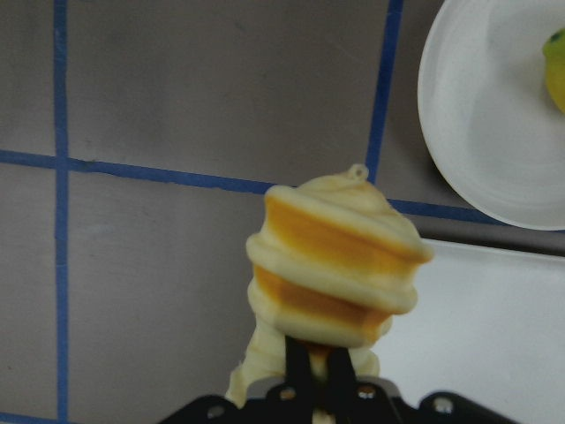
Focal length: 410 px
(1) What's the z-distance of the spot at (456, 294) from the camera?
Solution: Roughly 33.0 cm.
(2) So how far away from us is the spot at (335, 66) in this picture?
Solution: Roughly 29.6 cm.
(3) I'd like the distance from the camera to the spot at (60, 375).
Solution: Roughly 36.2 cm.
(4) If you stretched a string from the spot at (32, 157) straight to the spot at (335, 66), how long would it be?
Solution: Roughly 24.3 cm.
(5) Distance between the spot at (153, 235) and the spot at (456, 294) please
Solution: Roughly 24.9 cm.
